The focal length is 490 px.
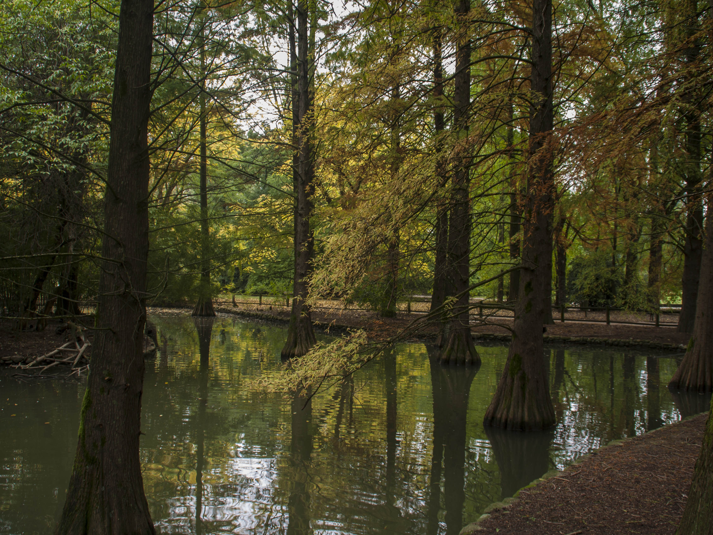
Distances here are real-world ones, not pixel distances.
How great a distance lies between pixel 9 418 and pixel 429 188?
7488 mm

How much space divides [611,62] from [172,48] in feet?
25.5

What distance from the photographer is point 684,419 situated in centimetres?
749

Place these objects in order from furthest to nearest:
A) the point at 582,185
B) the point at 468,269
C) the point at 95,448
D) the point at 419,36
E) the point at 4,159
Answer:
the point at 468,269, the point at 4,159, the point at 419,36, the point at 582,185, the point at 95,448

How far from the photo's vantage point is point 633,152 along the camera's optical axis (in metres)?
4.45

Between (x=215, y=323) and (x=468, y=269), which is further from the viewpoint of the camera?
(x=215, y=323)

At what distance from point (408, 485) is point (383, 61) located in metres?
5.33

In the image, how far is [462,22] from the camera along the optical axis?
6139mm

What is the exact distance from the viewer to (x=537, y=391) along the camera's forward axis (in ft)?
25.1

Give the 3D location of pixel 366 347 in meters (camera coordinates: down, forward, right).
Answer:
(0.96, 5.91, 0.12)

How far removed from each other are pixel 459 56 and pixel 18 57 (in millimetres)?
9062

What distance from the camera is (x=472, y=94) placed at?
8244mm

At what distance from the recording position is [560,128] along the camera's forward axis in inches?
192

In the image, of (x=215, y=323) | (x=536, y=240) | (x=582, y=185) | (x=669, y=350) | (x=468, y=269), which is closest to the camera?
(x=582, y=185)

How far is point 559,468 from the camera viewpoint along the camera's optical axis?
627 cm

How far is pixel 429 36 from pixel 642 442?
585 centimetres

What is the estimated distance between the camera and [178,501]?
532 cm

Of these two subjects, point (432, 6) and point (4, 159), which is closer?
point (432, 6)

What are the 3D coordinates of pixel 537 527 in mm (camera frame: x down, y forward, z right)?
(2130, 4032, 1487)

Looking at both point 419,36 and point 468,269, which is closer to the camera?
point 419,36

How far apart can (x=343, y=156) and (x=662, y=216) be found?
5789mm

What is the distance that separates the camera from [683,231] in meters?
13.0

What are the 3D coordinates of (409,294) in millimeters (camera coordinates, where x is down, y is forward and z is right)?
(509, 9462, 1023)
